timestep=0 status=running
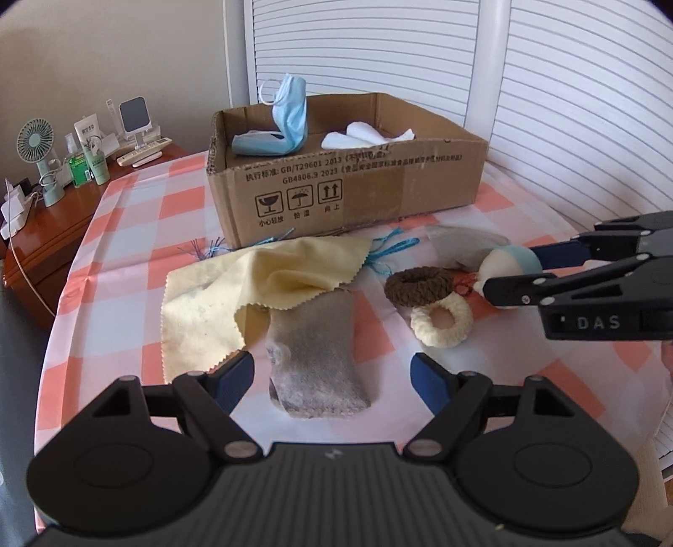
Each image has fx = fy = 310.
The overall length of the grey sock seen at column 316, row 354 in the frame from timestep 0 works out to 0.068 metres.
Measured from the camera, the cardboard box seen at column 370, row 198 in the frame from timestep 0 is 0.258 metres away.
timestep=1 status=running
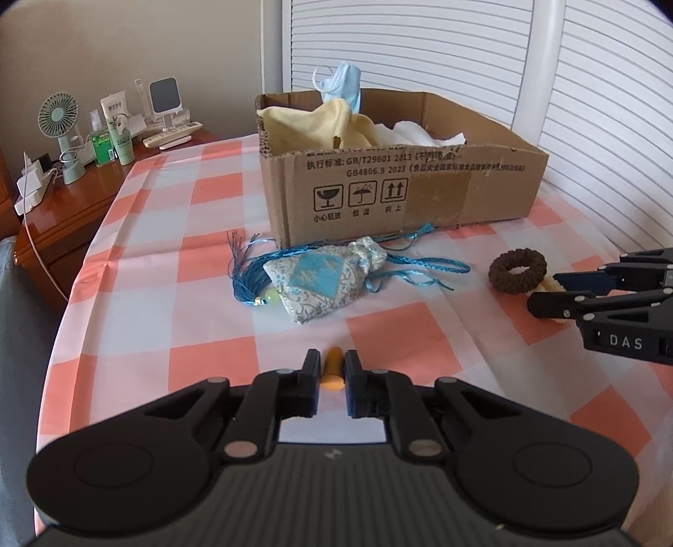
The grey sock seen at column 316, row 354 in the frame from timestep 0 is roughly 0.048 metres across.
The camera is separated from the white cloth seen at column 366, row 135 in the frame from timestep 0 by 0.375 metres.
